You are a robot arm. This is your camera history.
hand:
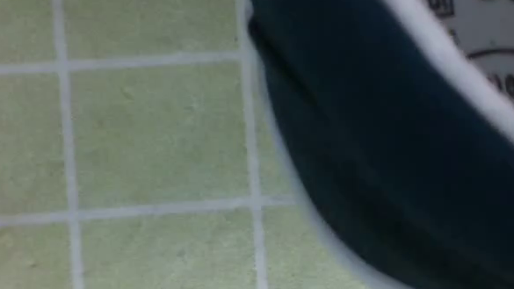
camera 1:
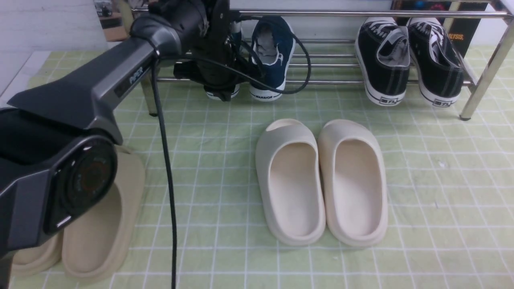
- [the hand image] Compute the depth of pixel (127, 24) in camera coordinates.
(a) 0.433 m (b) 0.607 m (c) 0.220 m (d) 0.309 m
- (c) 0.220 m
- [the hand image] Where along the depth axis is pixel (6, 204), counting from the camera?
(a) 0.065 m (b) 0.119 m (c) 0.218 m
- (c) 0.218 m
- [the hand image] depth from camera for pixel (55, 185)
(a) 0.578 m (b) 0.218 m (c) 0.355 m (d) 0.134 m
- (b) 0.218 m
